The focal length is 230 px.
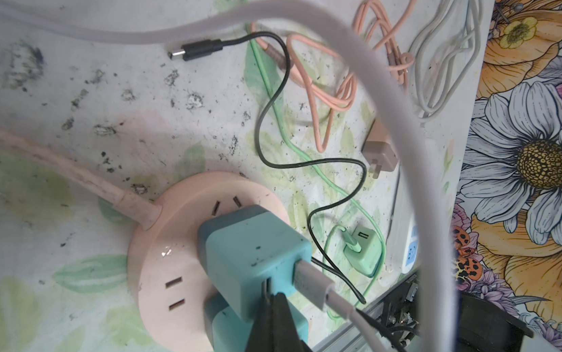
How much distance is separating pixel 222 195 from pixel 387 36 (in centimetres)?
24.5

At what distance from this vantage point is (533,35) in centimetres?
53.7

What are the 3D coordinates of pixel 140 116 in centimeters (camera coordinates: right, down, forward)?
(-7.5, -2.9, 11.9)

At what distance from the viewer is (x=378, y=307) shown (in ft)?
1.25

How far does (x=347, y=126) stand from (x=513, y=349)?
1.242 feet

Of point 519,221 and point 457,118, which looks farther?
point 519,221

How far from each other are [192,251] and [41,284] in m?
0.07

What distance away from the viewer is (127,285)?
0.418ft

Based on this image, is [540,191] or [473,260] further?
[473,260]

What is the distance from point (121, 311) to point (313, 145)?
6.97 inches

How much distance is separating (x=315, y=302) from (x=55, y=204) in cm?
12.5

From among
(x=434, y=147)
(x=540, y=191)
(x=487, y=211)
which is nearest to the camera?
(x=434, y=147)

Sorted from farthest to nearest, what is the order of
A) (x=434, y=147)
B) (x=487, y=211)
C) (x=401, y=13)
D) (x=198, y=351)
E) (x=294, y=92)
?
(x=487, y=211)
(x=434, y=147)
(x=401, y=13)
(x=294, y=92)
(x=198, y=351)

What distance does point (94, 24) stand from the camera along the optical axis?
0.10 metres

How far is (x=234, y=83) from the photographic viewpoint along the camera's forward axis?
151 millimetres

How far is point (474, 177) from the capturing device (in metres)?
0.62

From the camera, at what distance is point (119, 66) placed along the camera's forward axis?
11.0 cm

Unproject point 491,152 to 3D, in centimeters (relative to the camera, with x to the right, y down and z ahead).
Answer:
(53.3, -5.6, 59.8)

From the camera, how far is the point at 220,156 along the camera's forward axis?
6.01 inches

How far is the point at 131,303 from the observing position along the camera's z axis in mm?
131

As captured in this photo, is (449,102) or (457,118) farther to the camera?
(457,118)

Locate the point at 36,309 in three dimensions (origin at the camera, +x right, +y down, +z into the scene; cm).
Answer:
(-11.5, 5.9, 10.4)

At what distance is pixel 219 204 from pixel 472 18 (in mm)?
533
